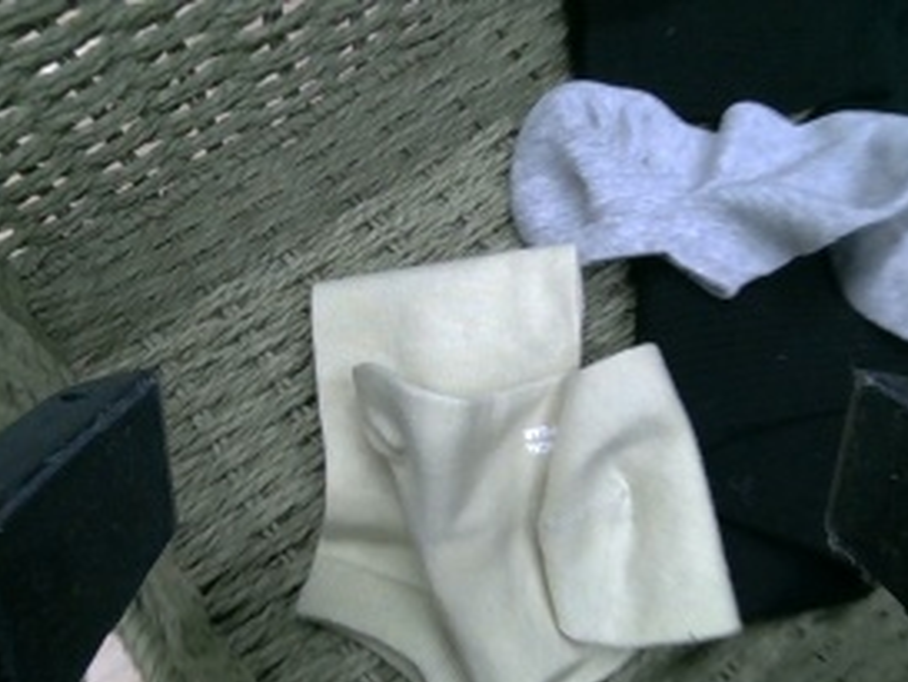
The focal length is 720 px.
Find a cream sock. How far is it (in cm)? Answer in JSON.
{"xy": [500, 500], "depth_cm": 19.0}
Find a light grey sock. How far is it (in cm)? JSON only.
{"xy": [816, 207], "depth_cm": 19.7}
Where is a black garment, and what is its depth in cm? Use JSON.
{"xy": [766, 414], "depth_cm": 21.0}
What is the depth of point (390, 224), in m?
0.235
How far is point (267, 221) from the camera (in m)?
0.233
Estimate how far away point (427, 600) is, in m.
0.195
